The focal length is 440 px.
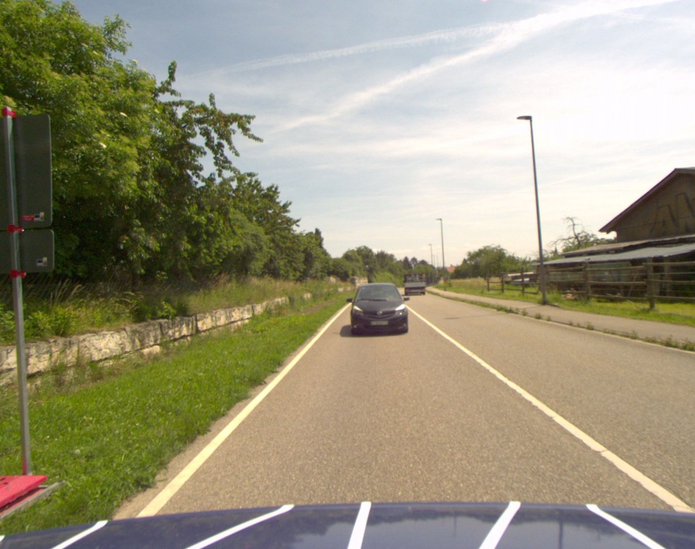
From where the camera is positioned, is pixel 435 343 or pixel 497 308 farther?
pixel 497 308

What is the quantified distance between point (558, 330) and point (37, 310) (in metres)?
12.5

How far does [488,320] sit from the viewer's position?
52.9 feet

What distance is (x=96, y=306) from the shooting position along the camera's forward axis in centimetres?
1008

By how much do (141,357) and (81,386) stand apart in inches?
82.3

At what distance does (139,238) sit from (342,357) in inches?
201

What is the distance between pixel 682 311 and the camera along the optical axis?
44.1 ft

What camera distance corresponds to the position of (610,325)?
11.9 meters

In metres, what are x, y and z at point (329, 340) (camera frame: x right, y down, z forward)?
(-0.50, 1.91, 12.55)

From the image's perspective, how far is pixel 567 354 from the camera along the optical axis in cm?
856

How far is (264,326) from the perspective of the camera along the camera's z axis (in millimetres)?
17245

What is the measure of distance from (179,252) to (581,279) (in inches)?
631

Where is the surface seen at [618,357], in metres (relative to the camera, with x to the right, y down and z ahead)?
(5.14, 1.58, 8.08)

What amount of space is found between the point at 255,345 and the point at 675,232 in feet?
84.1

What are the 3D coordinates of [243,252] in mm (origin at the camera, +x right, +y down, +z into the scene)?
(-4725, -982, 20310)

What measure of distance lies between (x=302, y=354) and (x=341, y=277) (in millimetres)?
59004

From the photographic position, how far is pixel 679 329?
10.4 meters

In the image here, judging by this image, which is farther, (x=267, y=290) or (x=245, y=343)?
(x=267, y=290)

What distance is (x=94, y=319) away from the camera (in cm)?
887

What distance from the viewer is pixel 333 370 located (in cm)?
846

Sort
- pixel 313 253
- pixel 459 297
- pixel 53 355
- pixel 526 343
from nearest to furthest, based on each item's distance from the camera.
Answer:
pixel 53 355
pixel 526 343
pixel 459 297
pixel 313 253

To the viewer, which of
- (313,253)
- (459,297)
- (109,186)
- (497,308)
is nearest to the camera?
(109,186)

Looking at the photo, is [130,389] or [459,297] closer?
[130,389]
